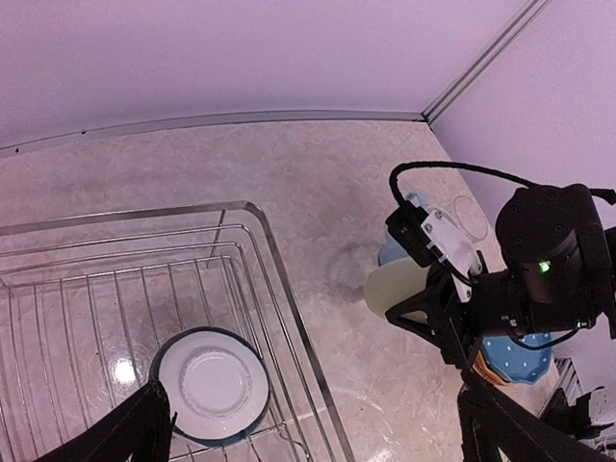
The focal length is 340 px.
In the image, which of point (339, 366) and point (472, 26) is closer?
point (339, 366)

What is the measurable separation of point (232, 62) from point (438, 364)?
1.736 feet

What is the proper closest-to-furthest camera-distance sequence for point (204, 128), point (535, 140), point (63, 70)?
1. point (63, 70)
2. point (204, 128)
3. point (535, 140)

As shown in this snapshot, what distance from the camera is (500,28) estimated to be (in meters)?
0.59

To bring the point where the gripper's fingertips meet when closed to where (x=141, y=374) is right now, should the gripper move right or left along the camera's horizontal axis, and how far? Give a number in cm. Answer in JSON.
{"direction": "left", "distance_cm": 16.9}

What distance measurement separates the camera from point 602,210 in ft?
1.74

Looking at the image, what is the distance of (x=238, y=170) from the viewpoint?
465 mm

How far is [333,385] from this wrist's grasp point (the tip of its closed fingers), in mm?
314

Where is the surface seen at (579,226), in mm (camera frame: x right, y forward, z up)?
(155, 151, 3)

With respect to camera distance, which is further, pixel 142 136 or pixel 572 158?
pixel 572 158

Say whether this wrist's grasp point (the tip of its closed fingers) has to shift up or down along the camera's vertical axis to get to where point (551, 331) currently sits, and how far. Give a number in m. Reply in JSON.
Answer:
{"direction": "down", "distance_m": 0.024}

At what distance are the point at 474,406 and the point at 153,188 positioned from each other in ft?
1.35

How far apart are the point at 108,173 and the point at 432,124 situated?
78.4cm

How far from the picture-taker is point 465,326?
0.840ft

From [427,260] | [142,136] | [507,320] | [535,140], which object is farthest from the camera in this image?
[535,140]

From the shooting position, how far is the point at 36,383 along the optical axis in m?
0.23

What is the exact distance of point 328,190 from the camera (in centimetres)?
52.1

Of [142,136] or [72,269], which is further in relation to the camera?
[142,136]

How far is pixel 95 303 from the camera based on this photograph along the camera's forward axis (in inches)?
11.95

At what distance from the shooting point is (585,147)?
1.756ft

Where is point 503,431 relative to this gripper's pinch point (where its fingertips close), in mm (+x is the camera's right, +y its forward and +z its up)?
(47, -30, 1)

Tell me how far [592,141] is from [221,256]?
0.74 metres

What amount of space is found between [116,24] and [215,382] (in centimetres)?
37.7

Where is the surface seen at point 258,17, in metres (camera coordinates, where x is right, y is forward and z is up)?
(-0.065, 0.375, 0.275)

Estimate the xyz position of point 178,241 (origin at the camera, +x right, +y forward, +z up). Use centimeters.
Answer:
(-15.3, 38.0, -1.1)

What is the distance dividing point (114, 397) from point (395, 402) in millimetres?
336

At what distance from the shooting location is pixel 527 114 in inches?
24.77
